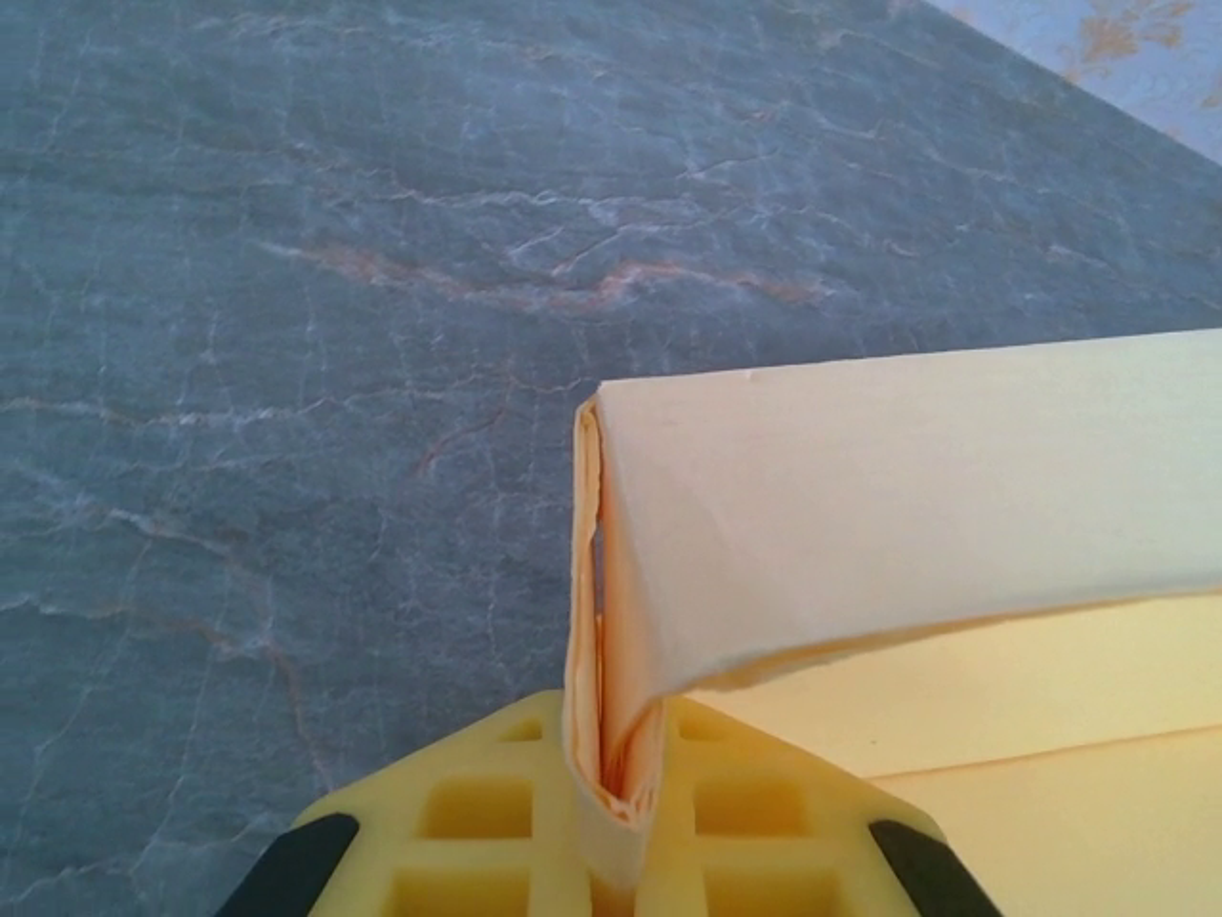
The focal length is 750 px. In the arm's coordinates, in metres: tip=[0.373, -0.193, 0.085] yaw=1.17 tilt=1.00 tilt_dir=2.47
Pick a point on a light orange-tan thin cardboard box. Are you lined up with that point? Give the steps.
Light orange-tan thin cardboard box: pixel (936, 568)
Where the gripper would land if it went straight down: (611, 738)
Offset right in the picture ≈ 0.012 m
Offset up in the picture ≈ 0.008 m
Picture right, in the arm's axes = (cos(yaw), sin(yaw)) = (cos(1.17), sin(1.17)) = (0.390, 0.921)
Picture up, in the arm's axes = (-sin(yaw), cos(yaw)) = (-0.921, 0.390)
Move = offset right × picture right + offset up × picture up = 0.012 × (0.390, 0.921) + 0.008 × (-0.921, 0.390) = (-0.003, 0.014) m
New position = tip + move = (0.373, -0.193) + (-0.003, 0.014) = (0.370, -0.179) m
Length of the move = √((-0.003)² + 0.014²) = 0.014 m
Lined up (within 0.02 m)? 0.014 < 0.02, so yes
